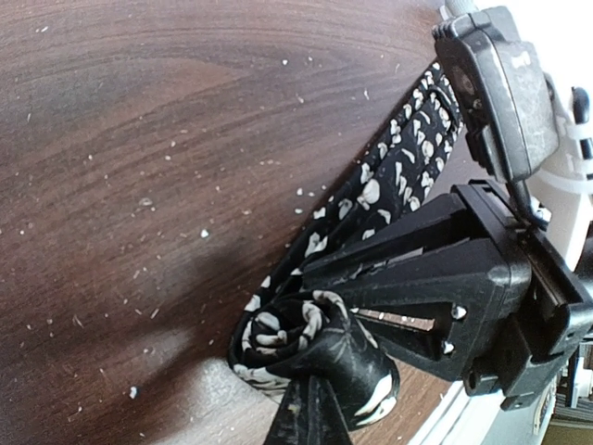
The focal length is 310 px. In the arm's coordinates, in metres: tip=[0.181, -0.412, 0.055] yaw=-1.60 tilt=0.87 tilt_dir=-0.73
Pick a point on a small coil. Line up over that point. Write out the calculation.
Small coil: at (283, 336)
Spot straight below the gripper: (248, 363)
Offset right in the picture ≈ -0.005 m (as if seen from straight overhead; perspective puts the point's pixel right of the landing spot)
Offset up in the picture ≈ 0.018 m
Picture right, in the arm's axes = (cos(yaw), sin(yaw)) = (cos(-1.60), sin(-1.60)) = (-0.029, -1.000)
Picture up, in the arm's axes = (-sin(yaw), cos(yaw)) = (1.000, -0.029)
Move = offset right × picture right + offset up × picture up = -0.005 × (-0.029, -1.000) + 0.018 × (1.000, -0.029) = (0.018, 0.004) m
Target = tip + move = (0.181, -0.412) + (0.018, 0.004) = (0.199, -0.408) m
Distance to move = √(0.018² + 0.004²) = 0.018 m
Lined up to begin with (within 0.02 m)? 0.018 < 0.02, so yes
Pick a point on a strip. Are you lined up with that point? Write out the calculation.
Strip: at (408, 162)
Spot straight below the gripper: (248, 363)
Offset right in the picture ≈ 0.116 m
Offset up in the picture ≈ 0.120 m
Picture right, in the arm's axes = (cos(yaw), sin(yaw)) = (cos(-1.60), sin(-1.60)) = (-0.029, -1.000)
Picture up, in the arm's axes = (-sin(yaw), cos(yaw)) = (1.000, -0.029)
Move = offset right × picture right + offset up × picture up = 0.116 × (-0.029, -1.000) + 0.120 × (1.000, -0.029) = (0.117, -0.119) m
Target = tip + move = (0.181, -0.412) + (0.117, -0.119) = (0.298, -0.531) m
Distance to move = √(0.117² + (-0.119)²) = 0.167 m
Lined up (within 0.02 m)? 0.167 ≥ 0.02, so no
